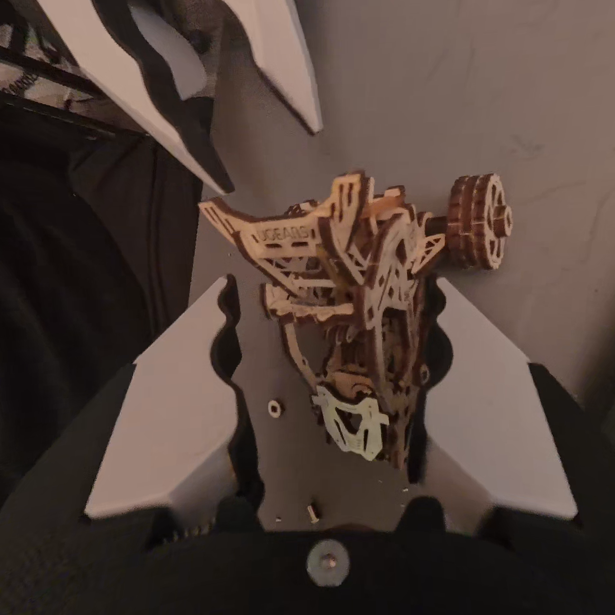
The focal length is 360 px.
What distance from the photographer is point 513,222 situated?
131 millimetres

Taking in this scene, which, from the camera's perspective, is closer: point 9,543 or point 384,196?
point 9,543

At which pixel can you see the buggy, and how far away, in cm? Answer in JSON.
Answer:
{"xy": [350, 299], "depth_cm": 10.4}

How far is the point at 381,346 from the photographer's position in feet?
0.35

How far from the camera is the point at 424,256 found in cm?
12.6

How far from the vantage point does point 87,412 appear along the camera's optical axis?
0.260ft

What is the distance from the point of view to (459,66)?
141mm

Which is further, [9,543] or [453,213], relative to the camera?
[453,213]

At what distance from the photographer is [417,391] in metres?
0.13

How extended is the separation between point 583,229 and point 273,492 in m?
0.21

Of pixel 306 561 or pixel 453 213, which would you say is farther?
pixel 453 213

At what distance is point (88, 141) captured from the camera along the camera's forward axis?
18.33 inches

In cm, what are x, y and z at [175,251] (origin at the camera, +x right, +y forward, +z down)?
(-10.6, 30.9, -4.6)

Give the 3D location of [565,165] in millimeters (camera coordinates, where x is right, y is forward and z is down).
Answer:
(90, 120, -49)

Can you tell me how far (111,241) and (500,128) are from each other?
12.44 inches

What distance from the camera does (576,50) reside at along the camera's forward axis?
0.381ft

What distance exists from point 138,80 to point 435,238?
11.8cm

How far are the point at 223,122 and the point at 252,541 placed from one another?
245 mm
